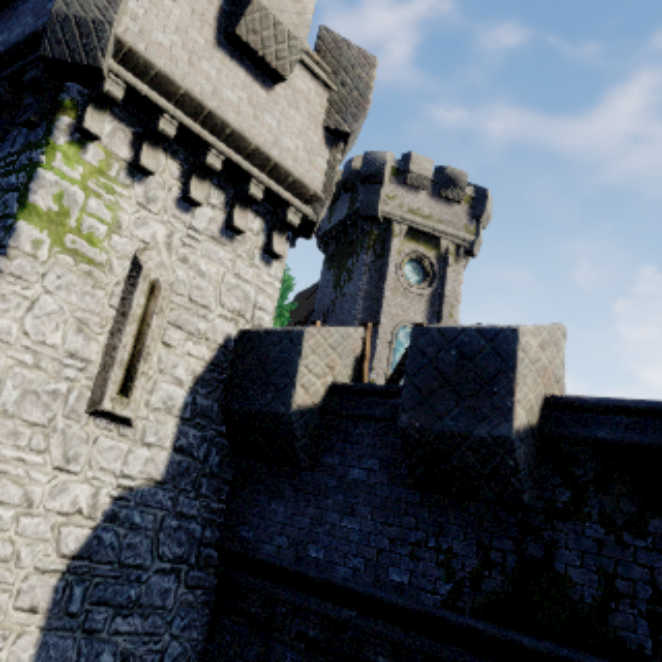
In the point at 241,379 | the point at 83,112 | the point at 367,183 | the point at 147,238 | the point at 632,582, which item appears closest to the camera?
the point at 632,582

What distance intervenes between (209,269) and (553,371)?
4.93 metres

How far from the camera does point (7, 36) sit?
29.4ft

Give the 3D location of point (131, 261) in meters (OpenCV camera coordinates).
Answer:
(-2.80, -0.98, 8.89)

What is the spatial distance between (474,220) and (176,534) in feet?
102

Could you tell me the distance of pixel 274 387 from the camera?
962cm

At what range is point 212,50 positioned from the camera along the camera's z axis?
9.48 metres

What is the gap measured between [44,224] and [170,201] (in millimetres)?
2167

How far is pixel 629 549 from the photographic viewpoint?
7411 mm

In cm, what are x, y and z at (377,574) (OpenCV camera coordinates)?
(47, 286, 875)

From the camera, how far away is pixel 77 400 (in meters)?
8.25

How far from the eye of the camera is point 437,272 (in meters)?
36.4

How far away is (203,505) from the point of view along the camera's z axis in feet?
32.9

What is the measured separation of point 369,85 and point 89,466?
27.1 ft

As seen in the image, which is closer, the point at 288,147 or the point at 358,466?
the point at 358,466

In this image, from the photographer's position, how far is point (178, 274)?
9.62 m

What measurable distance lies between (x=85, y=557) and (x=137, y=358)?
252cm

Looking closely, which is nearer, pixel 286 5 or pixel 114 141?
pixel 114 141

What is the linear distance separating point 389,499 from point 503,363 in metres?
2.38

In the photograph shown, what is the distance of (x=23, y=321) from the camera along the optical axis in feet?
24.9

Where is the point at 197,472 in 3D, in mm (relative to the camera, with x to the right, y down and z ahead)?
(-2013, 2022, 9938)

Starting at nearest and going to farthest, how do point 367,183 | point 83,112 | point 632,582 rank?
point 632,582
point 83,112
point 367,183
